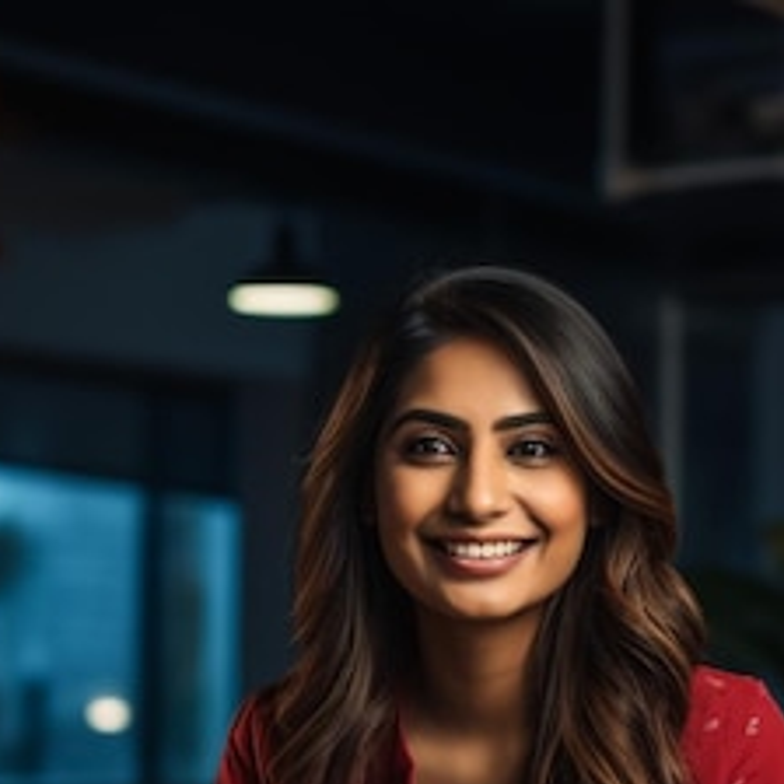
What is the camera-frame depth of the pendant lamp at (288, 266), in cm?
867.2
